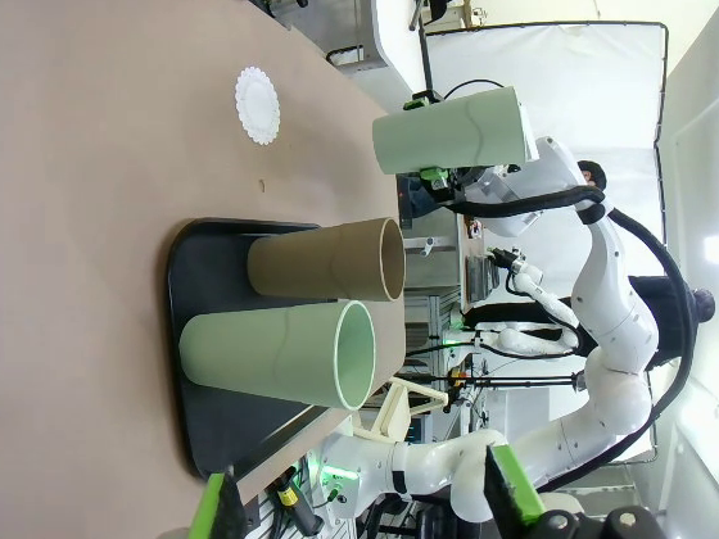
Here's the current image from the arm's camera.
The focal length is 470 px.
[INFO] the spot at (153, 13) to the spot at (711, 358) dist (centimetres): 388
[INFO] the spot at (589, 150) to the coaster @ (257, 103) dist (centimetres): 293
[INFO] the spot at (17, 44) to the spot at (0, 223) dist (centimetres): 12
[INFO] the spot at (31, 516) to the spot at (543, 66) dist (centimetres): 308
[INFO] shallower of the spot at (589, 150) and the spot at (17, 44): spot at (17, 44)
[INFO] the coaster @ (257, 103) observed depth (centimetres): 53
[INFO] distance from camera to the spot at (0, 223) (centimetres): 22
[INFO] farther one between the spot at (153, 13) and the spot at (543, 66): spot at (543, 66)
